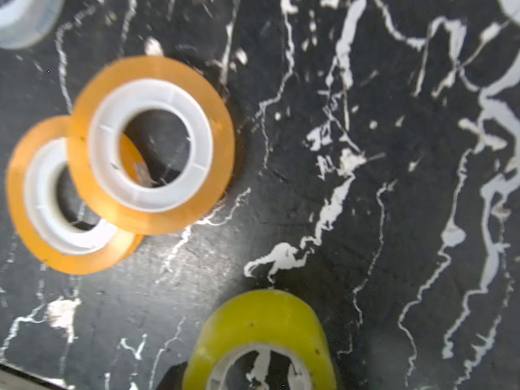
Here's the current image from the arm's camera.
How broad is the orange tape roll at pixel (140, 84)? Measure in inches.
about 2.1 in
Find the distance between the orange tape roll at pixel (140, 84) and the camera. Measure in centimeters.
about 10.1 cm
